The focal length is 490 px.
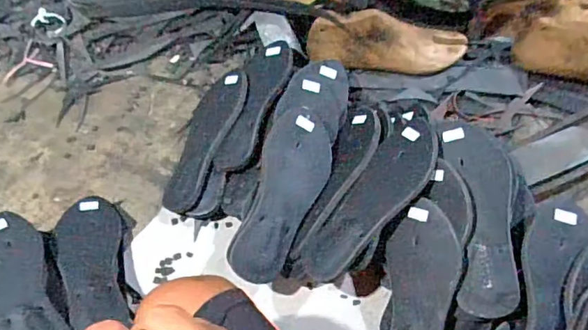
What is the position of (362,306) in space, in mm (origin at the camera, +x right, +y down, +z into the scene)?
(89, 185, 636)

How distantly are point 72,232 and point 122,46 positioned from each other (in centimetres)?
35.4

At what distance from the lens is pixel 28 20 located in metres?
0.89

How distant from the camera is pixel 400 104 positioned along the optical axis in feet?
2.53

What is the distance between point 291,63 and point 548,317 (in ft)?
1.58

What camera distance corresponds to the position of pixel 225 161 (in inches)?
28.28

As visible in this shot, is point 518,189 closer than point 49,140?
Yes

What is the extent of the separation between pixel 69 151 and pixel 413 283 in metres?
0.57

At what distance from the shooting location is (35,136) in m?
0.81

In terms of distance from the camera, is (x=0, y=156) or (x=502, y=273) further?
(x=0, y=156)

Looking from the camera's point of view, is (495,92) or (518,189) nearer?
(518,189)

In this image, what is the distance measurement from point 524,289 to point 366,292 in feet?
0.62

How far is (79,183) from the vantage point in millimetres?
764

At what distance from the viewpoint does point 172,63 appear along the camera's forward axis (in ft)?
2.78

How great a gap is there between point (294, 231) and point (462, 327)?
0.23 m

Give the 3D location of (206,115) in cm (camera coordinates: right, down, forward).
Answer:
(-13.5, -7.6, 76.4)

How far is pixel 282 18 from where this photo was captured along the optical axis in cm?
81.8

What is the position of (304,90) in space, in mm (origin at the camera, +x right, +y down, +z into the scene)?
(15, -106, 711)

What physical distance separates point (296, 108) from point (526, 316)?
38.2cm

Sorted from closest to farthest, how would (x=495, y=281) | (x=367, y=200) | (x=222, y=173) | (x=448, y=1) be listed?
1. (x=495, y=281)
2. (x=367, y=200)
3. (x=222, y=173)
4. (x=448, y=1)

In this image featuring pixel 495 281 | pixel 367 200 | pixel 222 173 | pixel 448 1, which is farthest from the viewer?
pixel 448 1

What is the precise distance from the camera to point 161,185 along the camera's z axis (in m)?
0.75

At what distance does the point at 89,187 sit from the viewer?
0.76 meters
